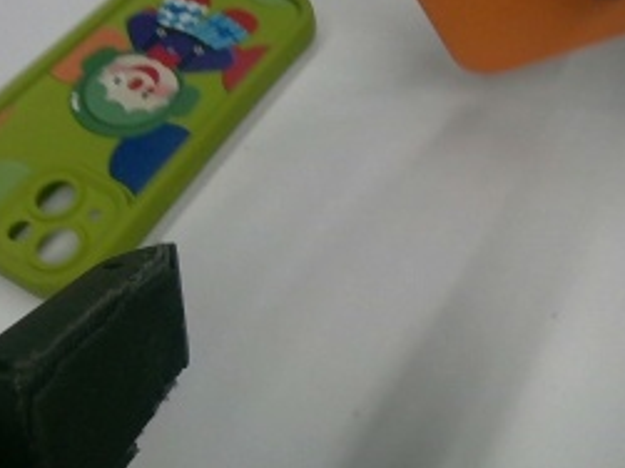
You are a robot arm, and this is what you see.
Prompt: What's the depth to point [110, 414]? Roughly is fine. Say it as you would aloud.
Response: seventy-four millimetres

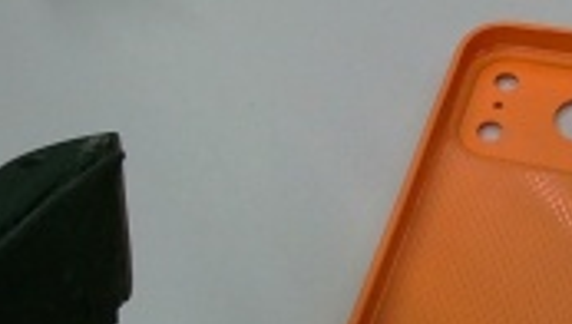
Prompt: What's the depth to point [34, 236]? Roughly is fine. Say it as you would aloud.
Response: seventy-two millimetres

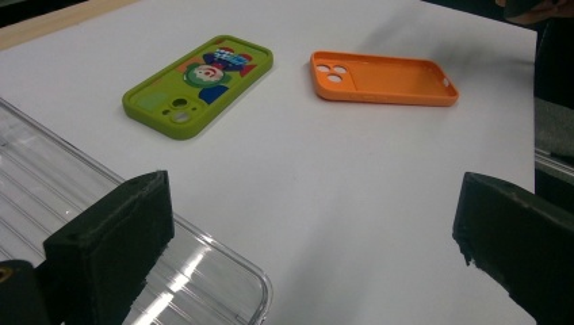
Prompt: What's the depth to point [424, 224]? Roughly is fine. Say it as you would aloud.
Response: two hundred thirteen millimetres

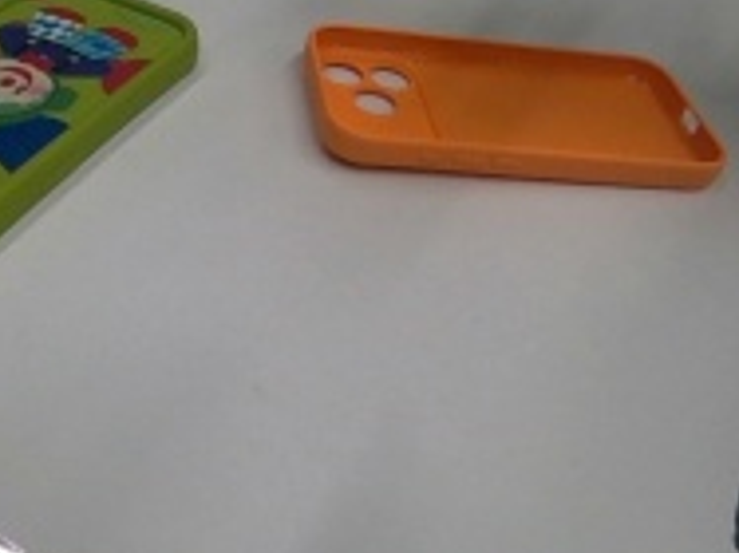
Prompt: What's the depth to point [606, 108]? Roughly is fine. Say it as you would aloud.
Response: three hundred sixty-two millimetres

